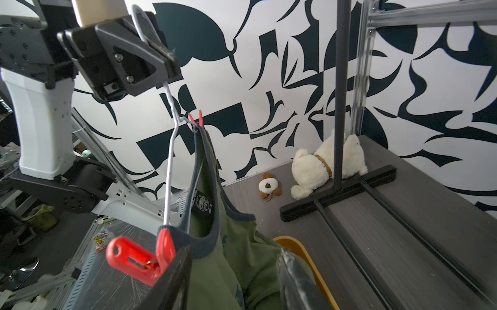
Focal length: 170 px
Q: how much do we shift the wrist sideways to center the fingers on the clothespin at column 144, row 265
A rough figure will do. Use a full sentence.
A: Centering the tool tip on the clothespin at column 144, row 265 calls for a sideways translation of 5 cm to the left.
